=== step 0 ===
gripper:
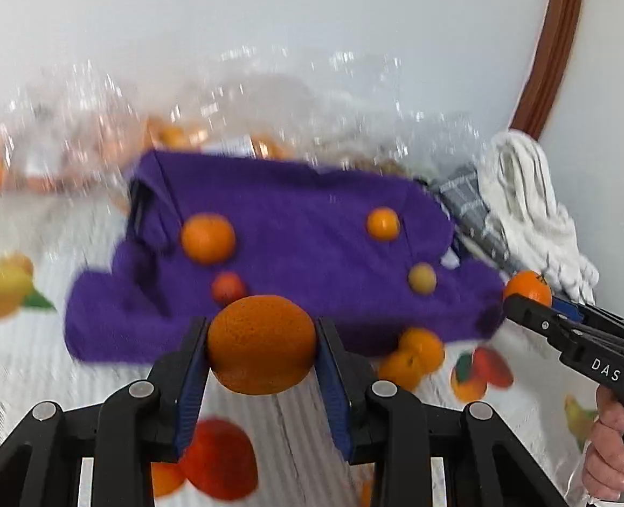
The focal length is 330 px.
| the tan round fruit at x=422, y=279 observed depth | 28.7 centimetres. |
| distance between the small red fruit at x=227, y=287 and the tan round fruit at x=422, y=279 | 17.2 centimetres. |
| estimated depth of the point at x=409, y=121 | 39.3 centimetres. |
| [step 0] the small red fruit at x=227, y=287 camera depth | 21.4 centimetres. |
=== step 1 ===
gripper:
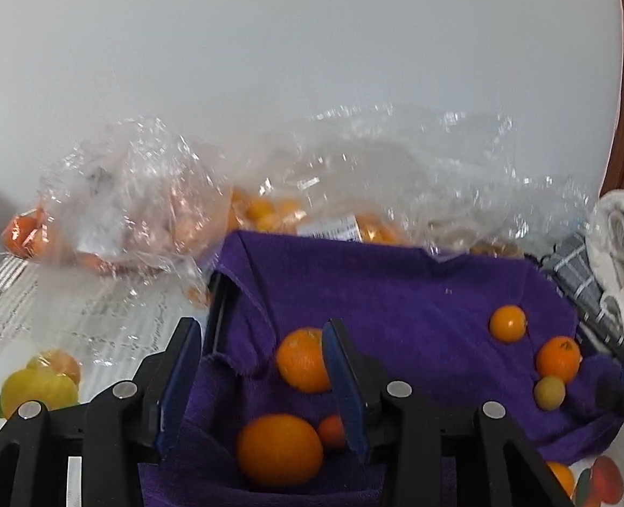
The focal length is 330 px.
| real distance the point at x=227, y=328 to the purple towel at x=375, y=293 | 13.6 centimetres. |
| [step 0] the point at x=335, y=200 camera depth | 37.4 centimetres. |
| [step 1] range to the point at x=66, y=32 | 22.2 centimetres. |
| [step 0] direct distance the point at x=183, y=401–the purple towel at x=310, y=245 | 23.5 centimetres. |
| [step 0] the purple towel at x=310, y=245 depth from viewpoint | 30.2 centimetres. |
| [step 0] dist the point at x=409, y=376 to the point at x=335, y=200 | 22.6 centimetres. |
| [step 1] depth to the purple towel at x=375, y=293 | 28.0 centimetres. |
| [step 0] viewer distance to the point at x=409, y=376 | 20.0 centimetres. |
